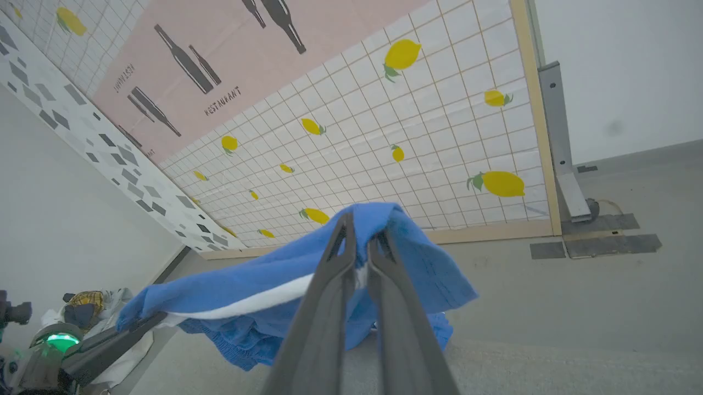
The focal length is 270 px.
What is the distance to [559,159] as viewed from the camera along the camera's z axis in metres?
0.684

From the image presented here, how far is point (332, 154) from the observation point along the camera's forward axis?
74.2 centimetres

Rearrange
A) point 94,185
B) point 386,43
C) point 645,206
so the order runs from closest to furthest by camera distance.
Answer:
point 386,43 < point 645,206 < point 94,185

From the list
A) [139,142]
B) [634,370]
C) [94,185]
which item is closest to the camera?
[634,370]

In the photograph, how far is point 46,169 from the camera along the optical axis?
1.394m

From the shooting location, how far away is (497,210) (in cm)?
67.9

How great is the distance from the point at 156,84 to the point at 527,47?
93.4cm

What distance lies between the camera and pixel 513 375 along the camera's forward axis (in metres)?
0.243

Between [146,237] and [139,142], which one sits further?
[146,237]

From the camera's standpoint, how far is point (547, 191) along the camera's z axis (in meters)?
0.594

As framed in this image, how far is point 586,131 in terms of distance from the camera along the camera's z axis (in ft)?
2.123

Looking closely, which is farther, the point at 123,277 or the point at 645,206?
the point at 123,277

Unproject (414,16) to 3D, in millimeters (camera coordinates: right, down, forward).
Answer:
(110, -313, 465)

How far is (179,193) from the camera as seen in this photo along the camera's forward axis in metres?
1.182

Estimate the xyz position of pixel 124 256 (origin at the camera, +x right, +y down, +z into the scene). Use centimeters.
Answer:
(-142.0, 37.7, 166.4)

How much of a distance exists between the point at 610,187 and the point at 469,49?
564 millimetres

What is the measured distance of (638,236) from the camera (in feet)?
1.871

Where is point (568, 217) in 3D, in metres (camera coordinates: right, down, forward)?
(0.521, 0.051, 0.640)

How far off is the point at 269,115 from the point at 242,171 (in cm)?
29.1

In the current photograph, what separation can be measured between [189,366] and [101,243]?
64.26 inches

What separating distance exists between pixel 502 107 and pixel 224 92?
668 millimetres

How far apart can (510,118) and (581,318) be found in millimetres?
411

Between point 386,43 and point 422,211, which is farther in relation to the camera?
point 422,211
